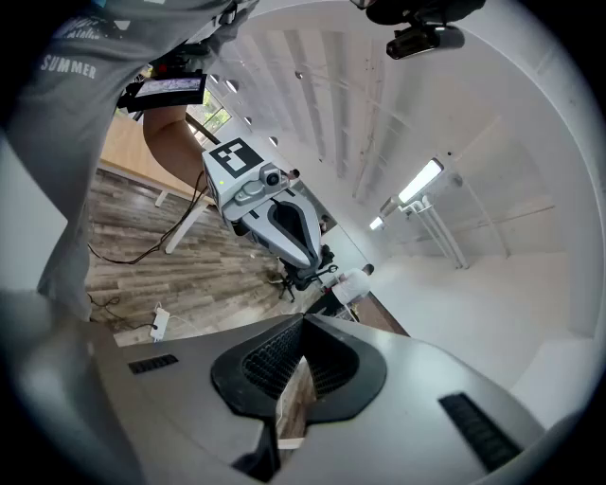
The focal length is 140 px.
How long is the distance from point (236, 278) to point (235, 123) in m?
6.545

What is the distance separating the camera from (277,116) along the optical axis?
4105mm

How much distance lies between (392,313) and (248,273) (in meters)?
2.508

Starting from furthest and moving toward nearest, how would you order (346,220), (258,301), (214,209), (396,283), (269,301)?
1. (346,220)
2. (396,283)
3. (214,209)
4. (269,301)
5. (258,301)

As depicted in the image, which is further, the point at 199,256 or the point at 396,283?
the point at 396,283

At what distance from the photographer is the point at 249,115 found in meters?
4.564

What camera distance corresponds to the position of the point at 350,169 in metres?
4.118

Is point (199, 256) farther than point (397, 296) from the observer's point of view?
No

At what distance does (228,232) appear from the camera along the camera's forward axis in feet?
7.797

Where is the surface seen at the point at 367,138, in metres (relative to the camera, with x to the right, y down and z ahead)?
(1.284, -2.154, 2.392)

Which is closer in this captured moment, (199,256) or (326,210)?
(199,256)

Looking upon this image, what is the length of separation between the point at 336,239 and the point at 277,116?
5.047 metres

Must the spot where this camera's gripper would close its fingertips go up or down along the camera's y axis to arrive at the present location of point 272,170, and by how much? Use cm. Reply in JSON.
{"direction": "up", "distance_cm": 14.6}

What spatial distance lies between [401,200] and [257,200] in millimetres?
2807

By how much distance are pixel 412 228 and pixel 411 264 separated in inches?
38.08

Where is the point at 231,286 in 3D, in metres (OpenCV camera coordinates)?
(-0.910, 0.521, 1.641)

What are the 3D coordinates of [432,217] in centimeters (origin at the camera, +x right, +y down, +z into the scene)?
(188.0, -40.4, 168.9)

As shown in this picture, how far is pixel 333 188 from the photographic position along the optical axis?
509.7 centimetres

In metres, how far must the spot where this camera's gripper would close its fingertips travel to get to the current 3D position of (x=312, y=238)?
0.092

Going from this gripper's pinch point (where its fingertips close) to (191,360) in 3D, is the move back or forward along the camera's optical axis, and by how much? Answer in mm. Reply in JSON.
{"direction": "back", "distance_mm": 66}

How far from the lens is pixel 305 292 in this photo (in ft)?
11.798

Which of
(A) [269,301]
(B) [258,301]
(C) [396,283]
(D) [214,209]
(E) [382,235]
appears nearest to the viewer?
(B) [258,301]

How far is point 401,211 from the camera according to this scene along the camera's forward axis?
2296mm

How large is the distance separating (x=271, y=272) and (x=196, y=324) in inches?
71.41

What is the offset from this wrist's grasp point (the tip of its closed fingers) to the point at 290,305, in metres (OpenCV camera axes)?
(-0.259, 1.070, 2.424)

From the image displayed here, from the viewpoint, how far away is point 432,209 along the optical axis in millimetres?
1586

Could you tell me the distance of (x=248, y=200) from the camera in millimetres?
170
